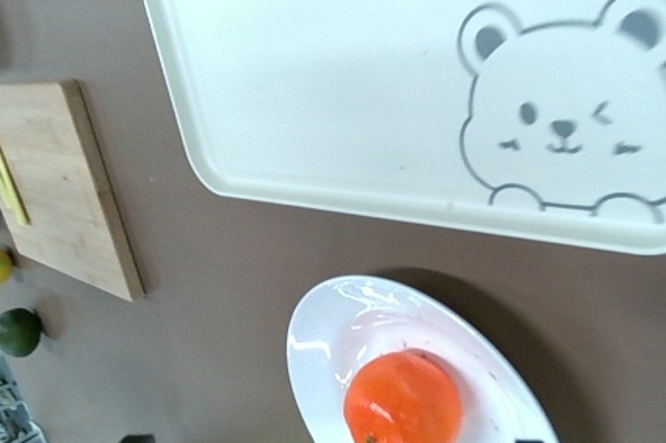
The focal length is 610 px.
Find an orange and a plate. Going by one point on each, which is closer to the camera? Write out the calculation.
Orange: pixel (403, 412), depth ≈ 35.2 cm
Plate: pixel (345, 337), depth ≈ 42.1 cm
Depths: 35.2 < 42.1
Answer: orange
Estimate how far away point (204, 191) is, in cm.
50.1
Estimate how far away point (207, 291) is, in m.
0.563
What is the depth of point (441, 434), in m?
0.358
